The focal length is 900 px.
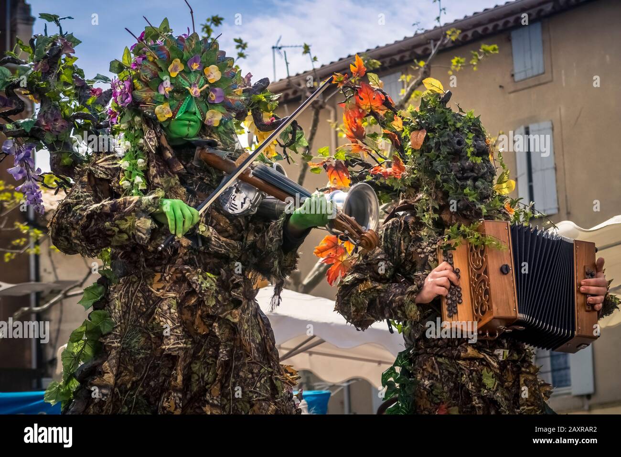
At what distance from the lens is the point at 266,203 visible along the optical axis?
449cm

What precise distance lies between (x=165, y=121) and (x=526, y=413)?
7.37 ft

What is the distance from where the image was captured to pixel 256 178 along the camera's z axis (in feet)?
13.9

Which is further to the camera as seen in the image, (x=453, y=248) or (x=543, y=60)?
(x=543, y=60)

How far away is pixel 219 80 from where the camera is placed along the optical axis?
14.6 ft

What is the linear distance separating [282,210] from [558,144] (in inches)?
345

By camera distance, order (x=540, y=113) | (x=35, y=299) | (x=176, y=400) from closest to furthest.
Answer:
(x=176, y=400)
(x=540, y=113)
(x=35, y=299)

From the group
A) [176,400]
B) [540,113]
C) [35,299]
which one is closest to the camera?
[176,400]

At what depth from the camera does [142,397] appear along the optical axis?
4176 millimetres

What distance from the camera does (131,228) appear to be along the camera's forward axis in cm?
396

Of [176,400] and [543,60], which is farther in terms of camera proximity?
[543,60]

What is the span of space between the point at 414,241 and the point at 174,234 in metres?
1.34

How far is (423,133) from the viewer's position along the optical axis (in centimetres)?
464

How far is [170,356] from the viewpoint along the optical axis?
4199 millimetres

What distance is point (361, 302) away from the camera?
4523 mm

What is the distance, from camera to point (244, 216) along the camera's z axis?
4.47 m

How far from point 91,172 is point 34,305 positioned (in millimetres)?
12521

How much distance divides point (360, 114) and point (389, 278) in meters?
1.03

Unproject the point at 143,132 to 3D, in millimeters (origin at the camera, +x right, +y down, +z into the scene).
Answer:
(-808, -464, 4320)

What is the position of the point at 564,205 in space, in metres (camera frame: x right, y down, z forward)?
(3.49, -0.31, 12.28)

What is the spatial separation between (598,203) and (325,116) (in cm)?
479

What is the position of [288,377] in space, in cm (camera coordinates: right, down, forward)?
(-11, 75, 448)

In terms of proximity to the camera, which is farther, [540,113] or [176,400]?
[540,113]
